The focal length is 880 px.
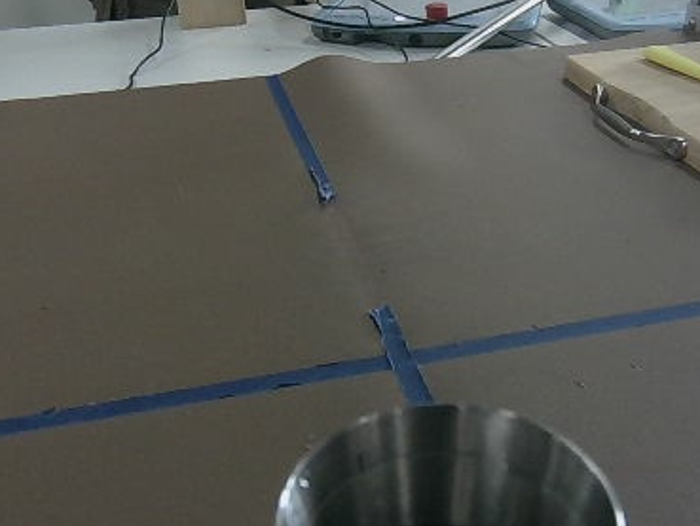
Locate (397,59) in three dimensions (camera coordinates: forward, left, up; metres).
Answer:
(1.084, -0.059, 0.251)

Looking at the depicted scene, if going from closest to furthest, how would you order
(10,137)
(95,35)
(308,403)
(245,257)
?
(308,403) < (245,257) < (10,137) < (95,35)

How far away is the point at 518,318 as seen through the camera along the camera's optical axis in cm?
37.8

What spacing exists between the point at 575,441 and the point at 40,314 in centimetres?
24.0

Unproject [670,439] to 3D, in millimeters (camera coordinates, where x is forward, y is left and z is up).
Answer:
(306, -112, -62)

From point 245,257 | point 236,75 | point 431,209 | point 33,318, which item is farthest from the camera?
point 236,75

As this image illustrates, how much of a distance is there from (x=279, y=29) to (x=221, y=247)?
0.86m

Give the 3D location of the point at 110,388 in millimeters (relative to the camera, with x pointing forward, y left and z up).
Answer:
(351, 93, -49)

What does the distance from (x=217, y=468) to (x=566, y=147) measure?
1.082 feet

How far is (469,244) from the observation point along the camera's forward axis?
43.8 centimetres

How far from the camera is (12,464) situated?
0.32 metres

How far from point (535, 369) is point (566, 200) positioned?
0.515ft

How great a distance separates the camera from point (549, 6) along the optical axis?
125.1 cm

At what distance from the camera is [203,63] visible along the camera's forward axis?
1100 millimetres

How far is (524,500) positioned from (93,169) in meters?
0.45

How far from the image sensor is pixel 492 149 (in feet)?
1.79

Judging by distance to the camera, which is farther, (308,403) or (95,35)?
(95,35)

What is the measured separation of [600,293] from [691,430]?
0.09 m

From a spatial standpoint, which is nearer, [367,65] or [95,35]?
[367,65]

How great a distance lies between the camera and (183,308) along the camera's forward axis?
1.308ft

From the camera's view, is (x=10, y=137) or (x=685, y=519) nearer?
(x=685, y=519)

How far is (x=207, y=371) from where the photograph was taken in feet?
1.17

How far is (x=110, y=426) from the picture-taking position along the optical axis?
1.082 feet
